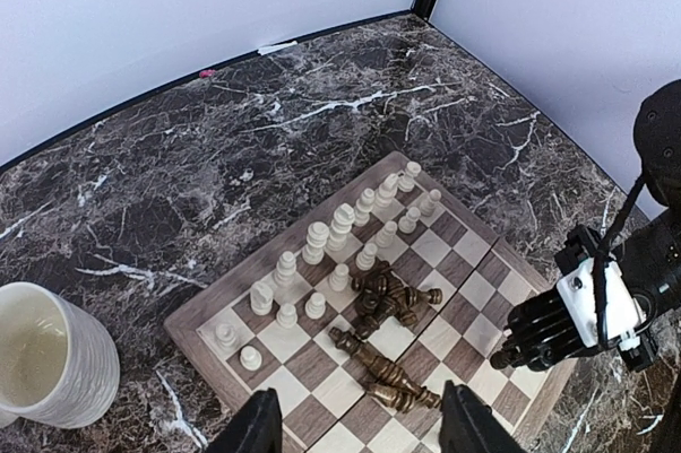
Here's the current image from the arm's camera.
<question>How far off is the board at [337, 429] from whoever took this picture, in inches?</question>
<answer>9.7</answer>
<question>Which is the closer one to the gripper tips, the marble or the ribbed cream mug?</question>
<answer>ribbed cream mug</answer>
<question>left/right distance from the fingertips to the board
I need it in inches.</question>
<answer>left: 0.5</answer>
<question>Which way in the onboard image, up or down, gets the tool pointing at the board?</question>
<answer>down</answer>
